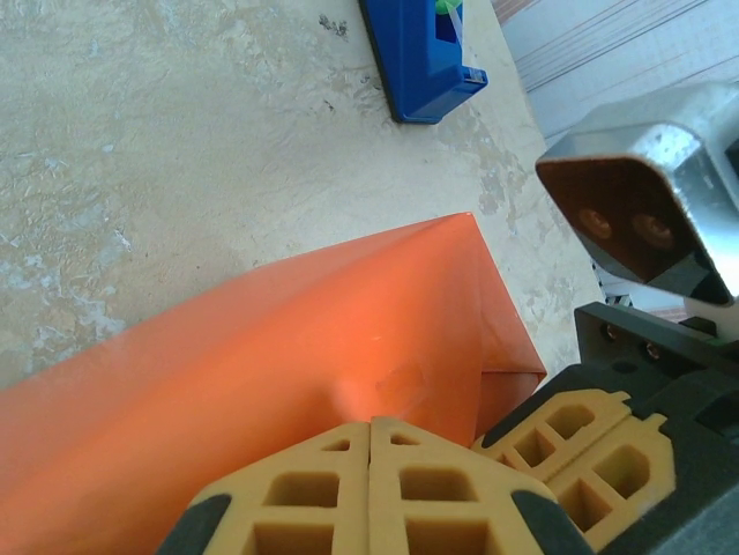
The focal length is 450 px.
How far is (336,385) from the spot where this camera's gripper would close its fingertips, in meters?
0.013

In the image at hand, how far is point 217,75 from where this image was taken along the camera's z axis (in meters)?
0.273

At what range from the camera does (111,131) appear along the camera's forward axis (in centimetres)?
22.4

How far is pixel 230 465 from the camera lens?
78 mm

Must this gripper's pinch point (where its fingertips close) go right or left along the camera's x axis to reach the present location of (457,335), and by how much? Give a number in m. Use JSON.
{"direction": "right", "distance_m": 0.026}

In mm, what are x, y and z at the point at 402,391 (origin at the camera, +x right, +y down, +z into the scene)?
(9, 28, 109)

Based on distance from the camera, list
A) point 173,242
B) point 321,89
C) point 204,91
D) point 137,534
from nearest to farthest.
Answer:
point 137,534 → point 173,242 → point 204,91 → point 321,89

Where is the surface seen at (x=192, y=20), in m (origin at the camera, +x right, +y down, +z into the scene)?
(-0.104, -0.153, 0.268)

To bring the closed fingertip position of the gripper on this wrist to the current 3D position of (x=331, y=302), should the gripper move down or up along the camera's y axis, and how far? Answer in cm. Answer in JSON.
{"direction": "up", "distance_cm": 2.8}

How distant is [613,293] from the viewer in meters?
0.711

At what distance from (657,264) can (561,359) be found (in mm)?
452

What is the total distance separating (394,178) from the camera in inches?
14.54

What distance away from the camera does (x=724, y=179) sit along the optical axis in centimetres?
8.1

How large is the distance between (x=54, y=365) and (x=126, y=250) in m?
0.062

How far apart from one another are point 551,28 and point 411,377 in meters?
0.670

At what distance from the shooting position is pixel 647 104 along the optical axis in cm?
9.6

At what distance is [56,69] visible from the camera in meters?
0.212

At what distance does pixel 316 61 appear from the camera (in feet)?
1.096

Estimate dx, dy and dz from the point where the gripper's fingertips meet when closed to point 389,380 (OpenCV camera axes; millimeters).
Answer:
(5, -9, 12)

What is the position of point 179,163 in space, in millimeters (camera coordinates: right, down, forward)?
(-102, -61, 246)

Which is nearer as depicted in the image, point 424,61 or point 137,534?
point 137,534

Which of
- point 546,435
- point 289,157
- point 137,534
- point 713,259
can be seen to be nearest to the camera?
point 137,534

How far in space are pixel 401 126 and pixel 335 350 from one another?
1.074 ft

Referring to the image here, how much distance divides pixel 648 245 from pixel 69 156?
23.6 centimetres

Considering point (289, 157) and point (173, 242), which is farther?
point (289, 157)

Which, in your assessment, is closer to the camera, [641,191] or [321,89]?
[641,191]
